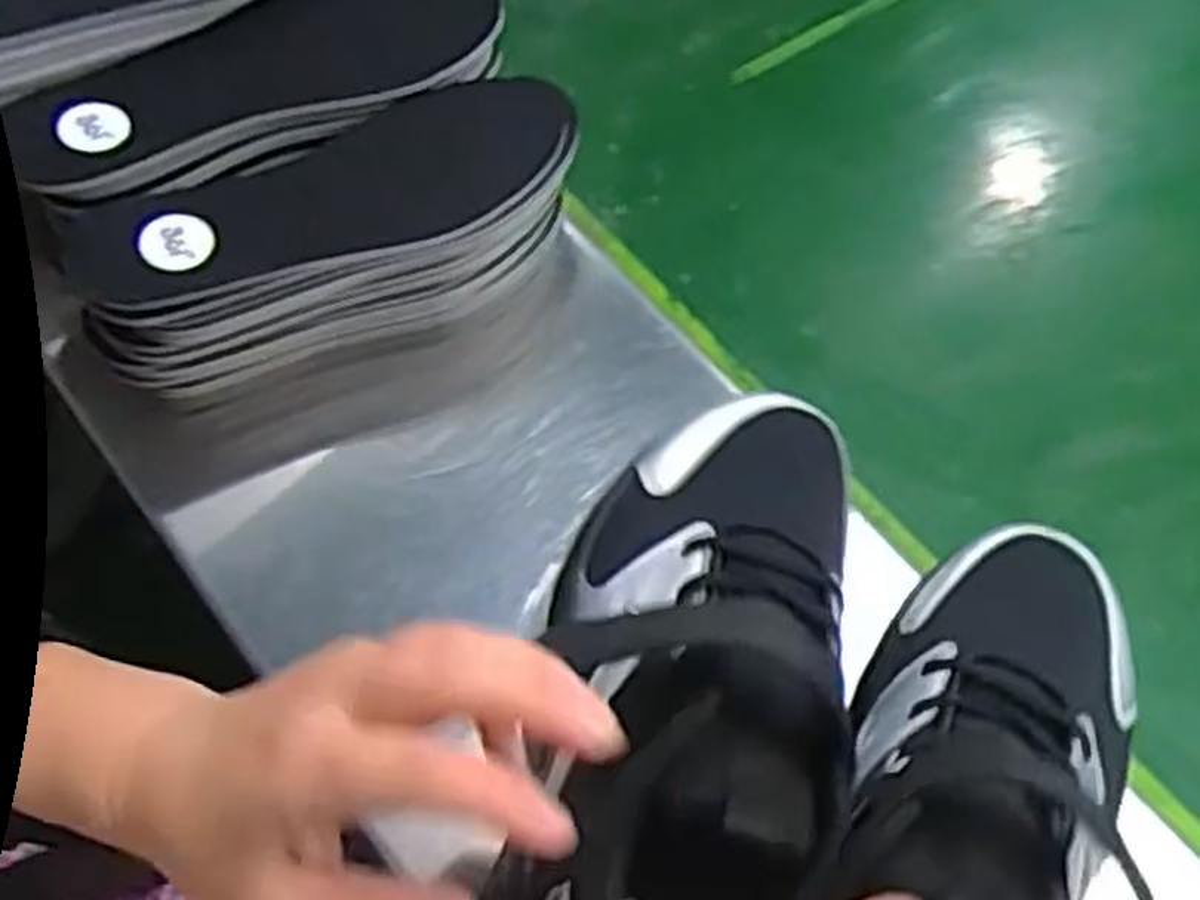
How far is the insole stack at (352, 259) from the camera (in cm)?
51.5
